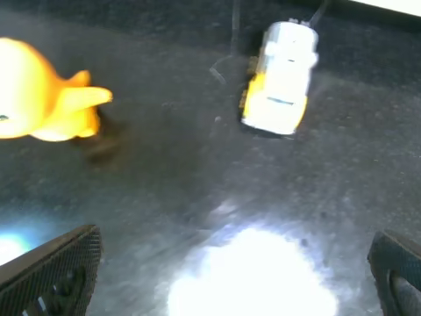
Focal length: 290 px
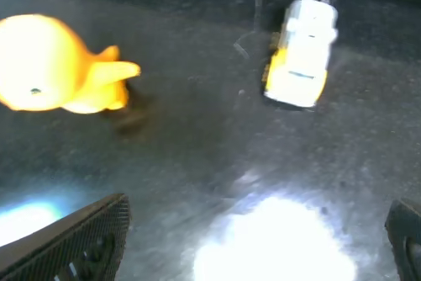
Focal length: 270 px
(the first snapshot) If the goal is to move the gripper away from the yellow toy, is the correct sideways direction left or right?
right
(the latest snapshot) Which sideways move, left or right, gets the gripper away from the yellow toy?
right
